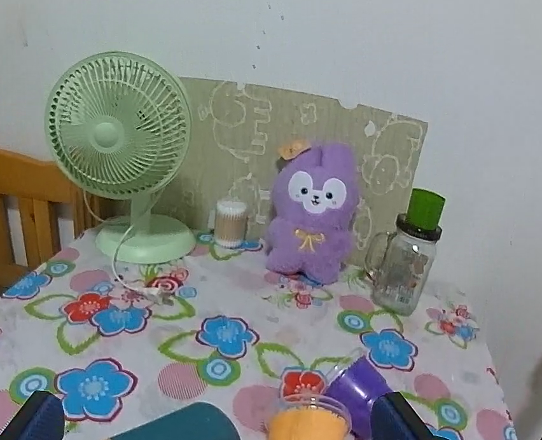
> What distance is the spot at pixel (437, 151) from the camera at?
24.8 inches.
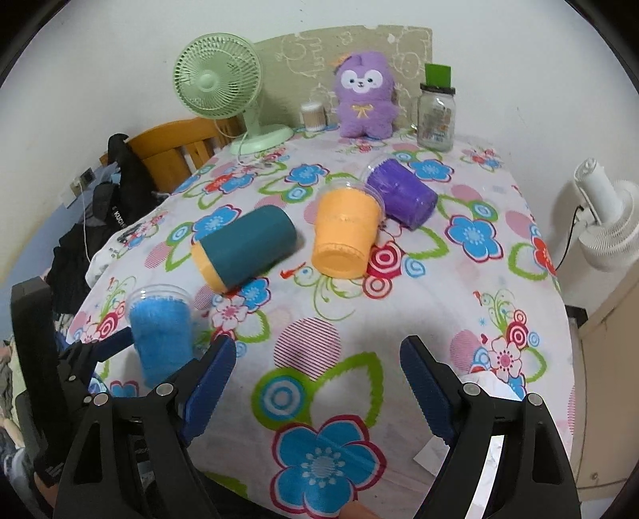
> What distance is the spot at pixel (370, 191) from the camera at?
9.1 inches.
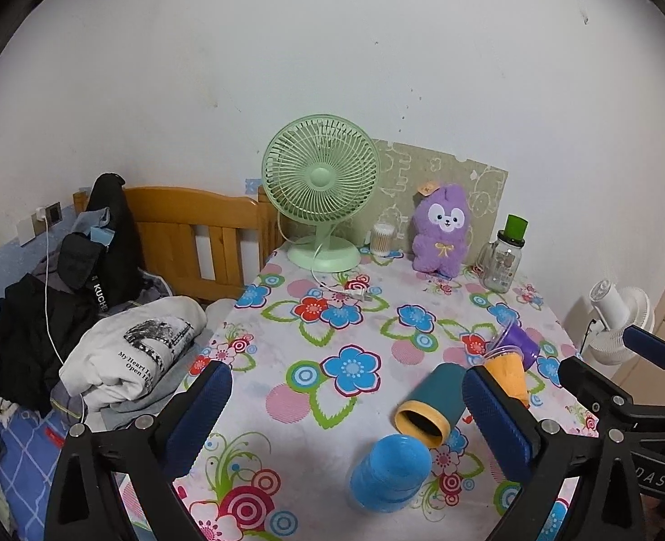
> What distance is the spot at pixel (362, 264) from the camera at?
26.0 inches.
